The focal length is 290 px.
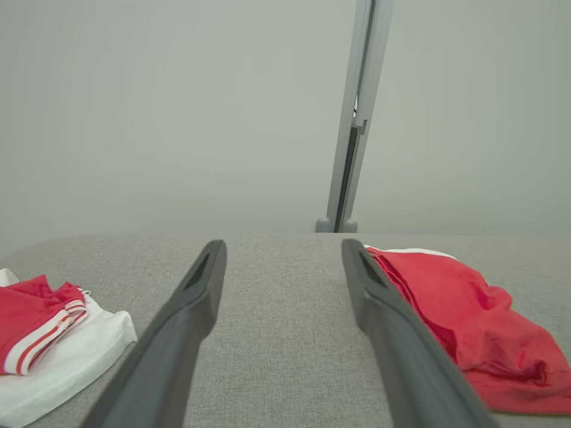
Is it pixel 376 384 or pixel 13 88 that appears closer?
pixel 376 384

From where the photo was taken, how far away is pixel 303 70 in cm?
65.2

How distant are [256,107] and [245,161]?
13.0 cm

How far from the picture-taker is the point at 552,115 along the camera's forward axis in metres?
0.702

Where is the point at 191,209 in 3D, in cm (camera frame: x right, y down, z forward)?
(-24.8, -1.0, 77.8)

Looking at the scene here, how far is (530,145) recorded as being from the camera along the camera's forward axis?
2.411 feet

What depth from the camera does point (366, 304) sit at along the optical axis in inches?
3.09

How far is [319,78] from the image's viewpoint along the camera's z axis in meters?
0.661

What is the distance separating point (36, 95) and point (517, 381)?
92.1 centimetres

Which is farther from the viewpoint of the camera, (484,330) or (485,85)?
(485,85)

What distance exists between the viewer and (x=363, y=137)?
2.365 feet

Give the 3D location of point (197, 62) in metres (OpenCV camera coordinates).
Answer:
(-0.186, -0.321, 0.631)

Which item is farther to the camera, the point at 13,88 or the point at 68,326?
the point at 13,88

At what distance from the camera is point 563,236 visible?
865 millimetres

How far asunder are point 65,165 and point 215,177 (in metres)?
0.355

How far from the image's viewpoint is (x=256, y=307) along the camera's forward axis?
304 mm

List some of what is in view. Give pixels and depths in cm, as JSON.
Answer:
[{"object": "folded red garment", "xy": [481, 333], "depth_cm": 20.8}]

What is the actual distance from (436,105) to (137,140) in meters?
0.712
